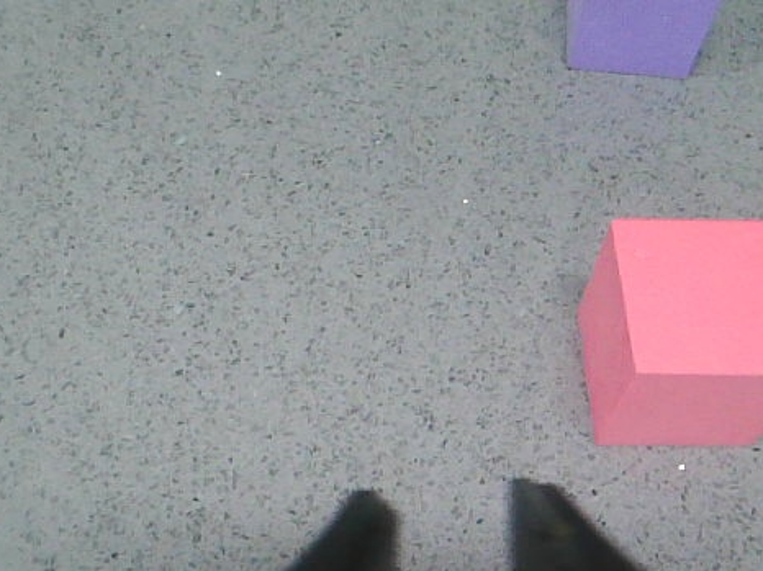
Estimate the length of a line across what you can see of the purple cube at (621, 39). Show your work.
True span ≈ 6.5 cm
Endpoints: (565, 39), (704, 39)
Span in pixels = 704 - 565 = 139 px
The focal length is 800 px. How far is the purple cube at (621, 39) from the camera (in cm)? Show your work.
Distance = focal length · true span / span in pixels = 800 · 6.5 / 139 = 37.4 cm
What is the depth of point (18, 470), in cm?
28.1
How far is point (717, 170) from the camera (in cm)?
36.9
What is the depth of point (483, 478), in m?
0.291
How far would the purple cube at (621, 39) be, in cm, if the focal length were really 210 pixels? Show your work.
Distance = focal length · true span / span in pixels = 210 · 6.5 / 139 = 9.8 cm
